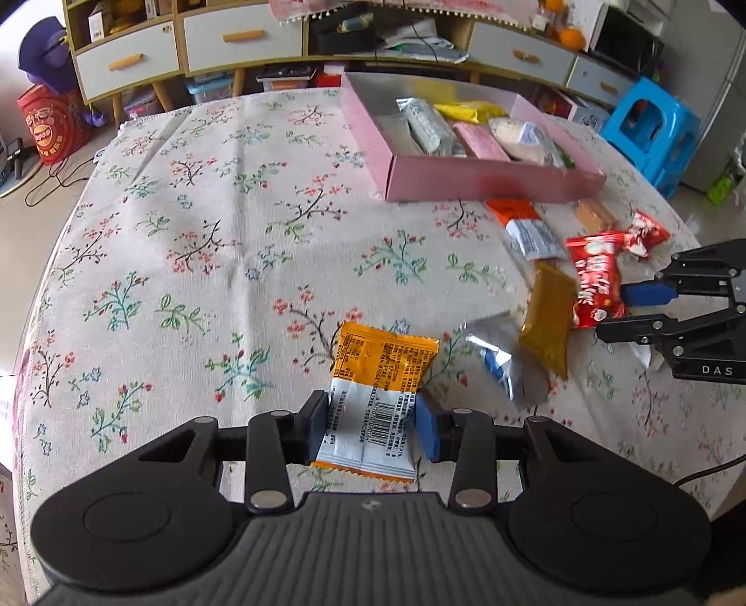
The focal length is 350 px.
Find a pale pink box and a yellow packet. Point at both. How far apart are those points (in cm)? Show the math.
Pale pink box: pixel (405, 177), depth ~ 24.7 cm
Yellow packet: pixel (379, 367), depth ~ 15.5 cm
Difference in the image plane ~ 13.0 cm
Depth difference = 24.7 - 15.5 = 9.2 cm
Distance = sqrt(difference in the image plane**2 + depth difference**2) = sqrt(13.0**2 + 9.2**2) = 15.9 cm
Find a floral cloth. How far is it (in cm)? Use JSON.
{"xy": [221, 243], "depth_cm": 23.0}
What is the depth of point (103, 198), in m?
0.246
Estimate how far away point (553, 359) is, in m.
0.187
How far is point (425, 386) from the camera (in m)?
0.189
